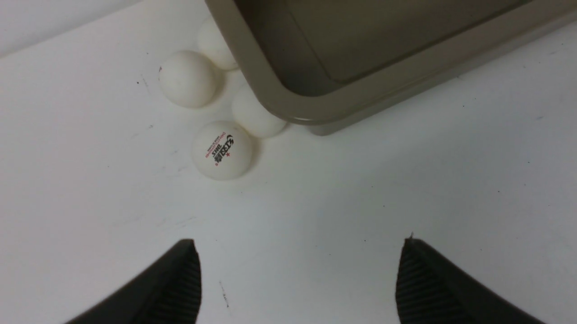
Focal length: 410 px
Give me the range from the camera to pixel (x=506, y=231).
0.261m.
What's the distance from my viewpoint to the logo at pixel (x=221, y=150)?
0.256m.
Straight-line distance, pixel (x=20, y=161) to the logo at pixel (x=221, y=150)?
0.165m.
